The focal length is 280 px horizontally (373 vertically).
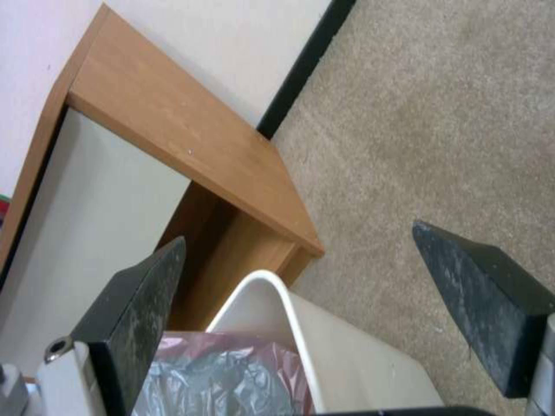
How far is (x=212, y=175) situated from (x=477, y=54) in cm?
44.8

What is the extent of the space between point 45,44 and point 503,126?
0.800 metres

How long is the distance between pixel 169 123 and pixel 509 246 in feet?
1.539

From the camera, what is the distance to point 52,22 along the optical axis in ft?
1.754

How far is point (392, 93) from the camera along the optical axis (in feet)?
1.831

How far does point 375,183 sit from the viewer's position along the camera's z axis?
1.722ft

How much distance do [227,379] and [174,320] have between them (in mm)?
507

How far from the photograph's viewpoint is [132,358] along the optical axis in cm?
8.1

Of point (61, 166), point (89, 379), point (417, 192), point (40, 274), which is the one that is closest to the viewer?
point (89, 379)

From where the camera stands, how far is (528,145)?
371 mm

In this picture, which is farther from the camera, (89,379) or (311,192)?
(311,192)

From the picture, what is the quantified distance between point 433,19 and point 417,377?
0.486 m

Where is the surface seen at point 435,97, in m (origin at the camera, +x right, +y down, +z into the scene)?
(0.270, -0.145, 0.491)

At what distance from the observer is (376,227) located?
1.632ft

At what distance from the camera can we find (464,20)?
49.3 cm

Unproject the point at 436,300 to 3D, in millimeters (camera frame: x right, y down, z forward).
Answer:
(220, 97, 397)

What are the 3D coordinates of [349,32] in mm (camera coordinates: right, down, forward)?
(173, -326, 700)

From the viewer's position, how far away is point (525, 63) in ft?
1.329

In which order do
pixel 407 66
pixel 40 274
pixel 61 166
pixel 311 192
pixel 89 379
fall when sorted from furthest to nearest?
pixel 311 192 > pixel 407 66 > pixel 40 274 > pixel 61 166 > pixel 89 379

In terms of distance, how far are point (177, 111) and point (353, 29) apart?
46.7 cm

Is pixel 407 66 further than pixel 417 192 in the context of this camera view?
Yes

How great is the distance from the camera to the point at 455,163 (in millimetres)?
433

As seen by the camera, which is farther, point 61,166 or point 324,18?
point 324,18
